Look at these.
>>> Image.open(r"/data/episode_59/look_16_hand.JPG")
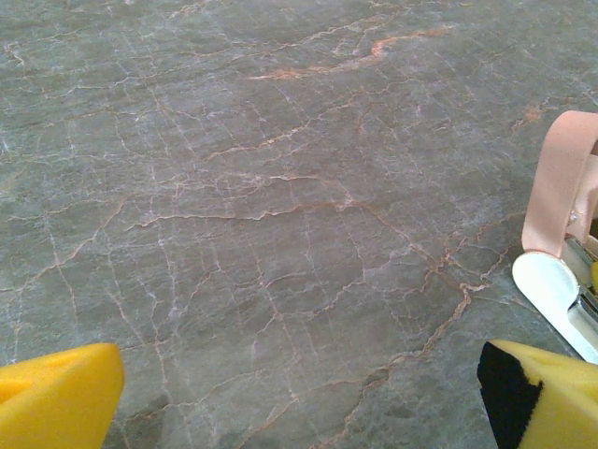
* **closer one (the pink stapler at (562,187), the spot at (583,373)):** The spot at (583,373).
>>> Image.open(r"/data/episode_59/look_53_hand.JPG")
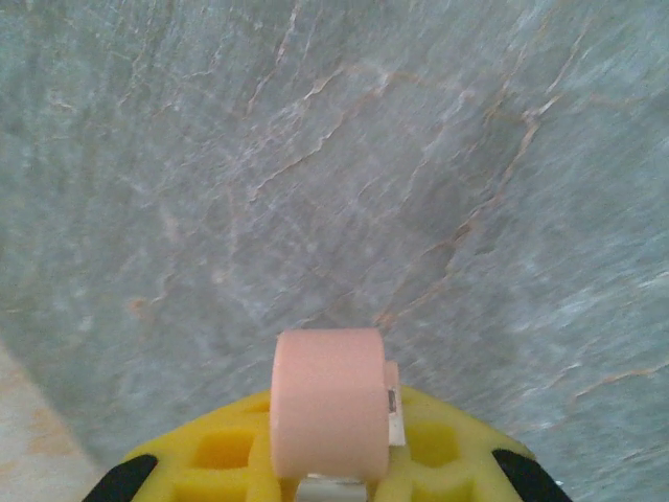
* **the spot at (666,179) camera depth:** 6.6 inches.
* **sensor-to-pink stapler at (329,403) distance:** 2.3 inches.
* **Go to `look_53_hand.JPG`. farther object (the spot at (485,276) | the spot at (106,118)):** The spot at (106,118).
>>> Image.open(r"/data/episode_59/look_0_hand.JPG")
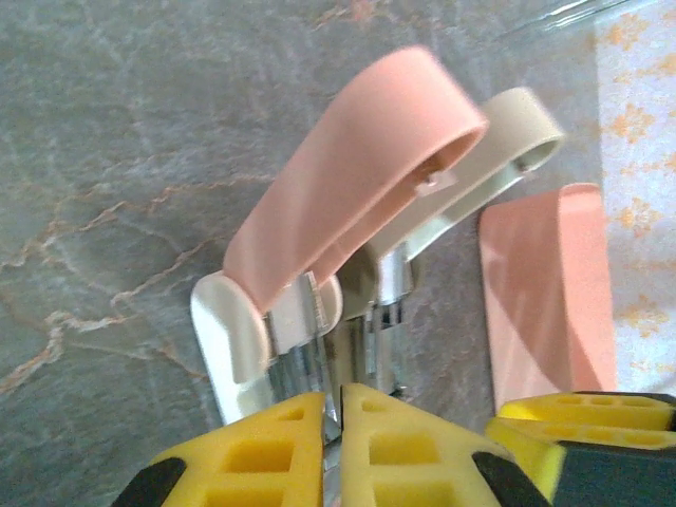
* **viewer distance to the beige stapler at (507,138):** 3.7 inches.
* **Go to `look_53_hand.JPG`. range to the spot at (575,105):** 6.6 inches.
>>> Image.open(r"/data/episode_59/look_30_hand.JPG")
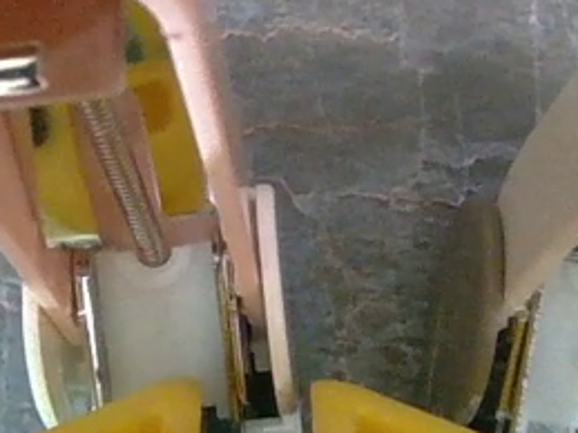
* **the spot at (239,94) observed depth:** 4.5 inches.
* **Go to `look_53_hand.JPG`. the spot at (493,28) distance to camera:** 6.7 inches.
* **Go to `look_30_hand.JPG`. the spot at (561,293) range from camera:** 3.7 inches.
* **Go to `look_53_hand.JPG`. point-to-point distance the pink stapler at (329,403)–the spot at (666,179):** 7.2 inches.
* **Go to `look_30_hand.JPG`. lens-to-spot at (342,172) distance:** 4.5 inches.
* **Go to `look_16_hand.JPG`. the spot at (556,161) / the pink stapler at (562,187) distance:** 0.4 inches.
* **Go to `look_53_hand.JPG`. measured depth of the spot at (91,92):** 9.7 inches.
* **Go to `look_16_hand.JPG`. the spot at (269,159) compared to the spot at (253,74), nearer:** The spot at (269,159).
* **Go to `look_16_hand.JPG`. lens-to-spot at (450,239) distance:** 7.0 inches.
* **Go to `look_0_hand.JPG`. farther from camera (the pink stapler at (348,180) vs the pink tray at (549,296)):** The pink tray.
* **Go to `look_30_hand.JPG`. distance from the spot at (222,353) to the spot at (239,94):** 1.4 inches.
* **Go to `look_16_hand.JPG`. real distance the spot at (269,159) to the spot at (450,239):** 3.9 inches.
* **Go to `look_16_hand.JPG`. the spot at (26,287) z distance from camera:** 5.4 inches.
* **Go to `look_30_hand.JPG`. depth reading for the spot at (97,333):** 3.7 inches.
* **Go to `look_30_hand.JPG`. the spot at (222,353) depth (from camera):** 3.7 inches.
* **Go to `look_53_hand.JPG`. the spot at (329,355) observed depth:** 2.4 inches.
